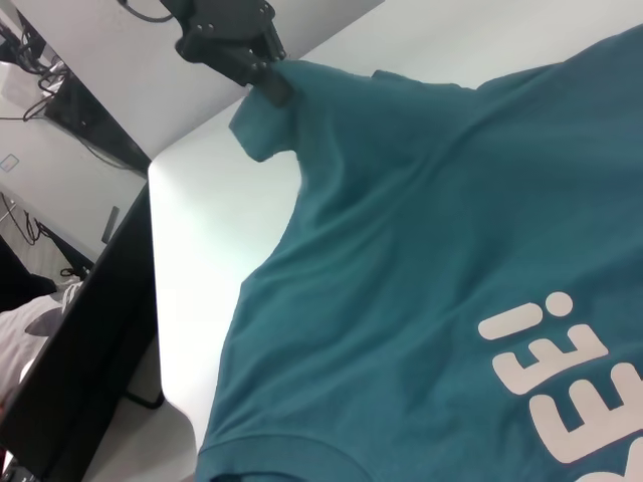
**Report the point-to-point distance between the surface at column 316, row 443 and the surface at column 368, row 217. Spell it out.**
six inches

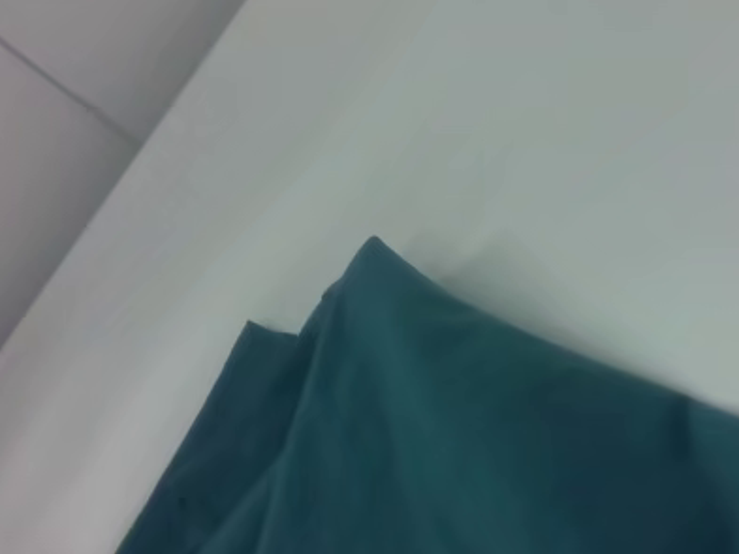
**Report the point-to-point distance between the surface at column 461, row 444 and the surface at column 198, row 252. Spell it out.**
twelve inches

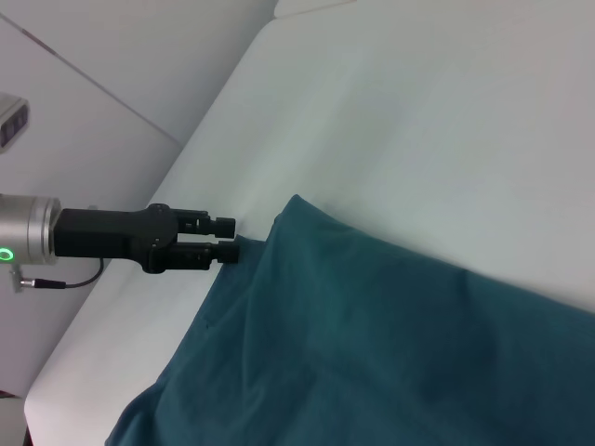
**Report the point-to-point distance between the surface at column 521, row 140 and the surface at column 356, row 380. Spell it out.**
seven inches

